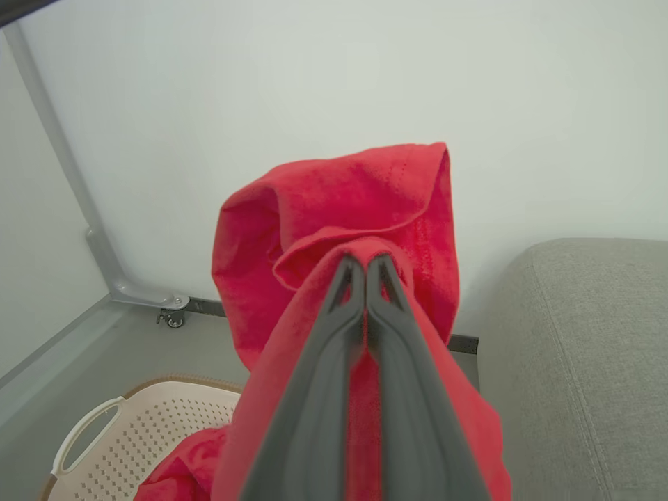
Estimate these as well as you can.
How far from the camera would you say the red fabric at (333, 208) is? No need to be exact. Answer: Depth: 13 centimeters.
What's the camera depth reading for pixel (531, 312)? No need to be exact. Answer: 38 centimeters from the camera.
in the picture how much farther away pixel (12, 118) is than pixel (663, 239)
No need to be exact. Answer: Estimated 14 centimeters.
Which is the more faraway one, pixel (247, 60) or pixel (348, 353)? Answer: Looks like pixel (247, 60).
Pixel (69, 269) from the red fabric at (333, 208), distance? No need to be exact. Answer: approx 84 centimeters
What's the 3D distance pixel (114, 252) to pixel (531, 312)? No need to be exact. Answer: They're about 88 centimeters apart.
What distance is there between pixel (663, 239) and pixel (348, 353)? No need to be exact. Answer: Roughly 63 centimeters.
